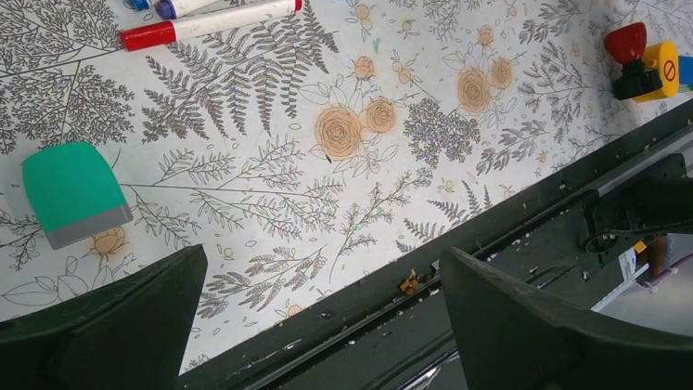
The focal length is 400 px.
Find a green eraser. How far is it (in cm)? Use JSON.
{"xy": [71, 187], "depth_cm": 21.4}
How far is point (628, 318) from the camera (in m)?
0.47
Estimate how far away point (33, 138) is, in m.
0.23
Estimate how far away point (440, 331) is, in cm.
35.2
